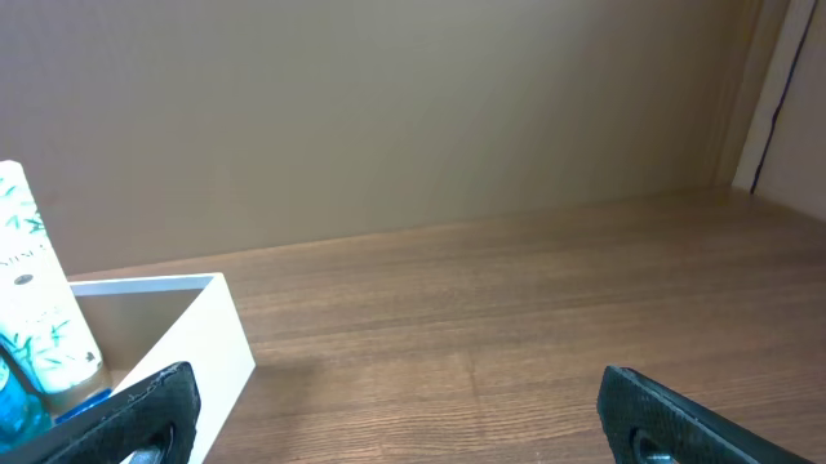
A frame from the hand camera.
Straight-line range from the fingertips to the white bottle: 37.9 centimetres.
